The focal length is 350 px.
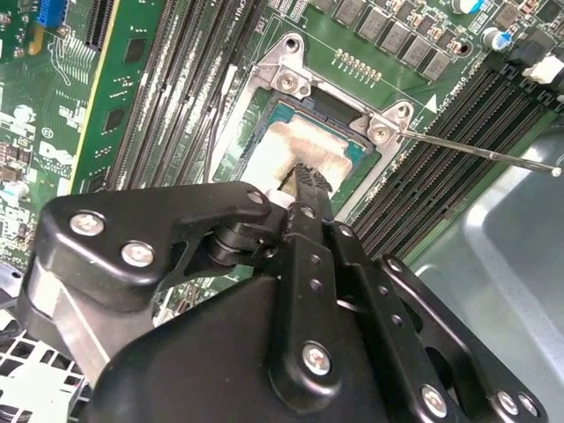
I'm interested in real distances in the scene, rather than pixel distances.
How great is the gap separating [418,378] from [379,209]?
0.388ft

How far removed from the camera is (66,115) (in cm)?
15.7

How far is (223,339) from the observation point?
0.064 m

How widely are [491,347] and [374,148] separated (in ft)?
0.319

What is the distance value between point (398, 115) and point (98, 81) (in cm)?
12.0

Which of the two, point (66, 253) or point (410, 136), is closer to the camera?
point (66, 253)

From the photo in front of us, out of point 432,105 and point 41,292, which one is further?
point 432,105

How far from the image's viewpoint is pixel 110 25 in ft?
0.351

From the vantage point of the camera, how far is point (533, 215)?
152 millimetres

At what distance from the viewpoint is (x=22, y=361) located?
0.760ft

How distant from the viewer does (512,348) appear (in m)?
0.133

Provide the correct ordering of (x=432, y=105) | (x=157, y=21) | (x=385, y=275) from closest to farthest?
(x=385, y=275), (x=157, y=21), (x=432, y=105)

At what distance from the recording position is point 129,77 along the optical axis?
13.3 cm

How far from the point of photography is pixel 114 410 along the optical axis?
0.047 metres

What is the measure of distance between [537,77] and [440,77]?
0.034 meters

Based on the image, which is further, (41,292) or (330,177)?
(330,177)

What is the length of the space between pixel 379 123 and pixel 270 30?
59 millimetres

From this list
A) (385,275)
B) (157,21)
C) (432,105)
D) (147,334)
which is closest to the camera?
(147,334)

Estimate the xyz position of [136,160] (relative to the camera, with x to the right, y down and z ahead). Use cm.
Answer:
(-6.8, -2.3, 16.5)

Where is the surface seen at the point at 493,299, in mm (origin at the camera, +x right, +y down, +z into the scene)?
(92, 39, 149)

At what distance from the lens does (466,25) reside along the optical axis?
0.134 metres

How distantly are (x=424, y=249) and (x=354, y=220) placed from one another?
0.046 m

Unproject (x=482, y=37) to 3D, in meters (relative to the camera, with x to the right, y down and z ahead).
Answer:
(0.079, -0.068, 0.136)
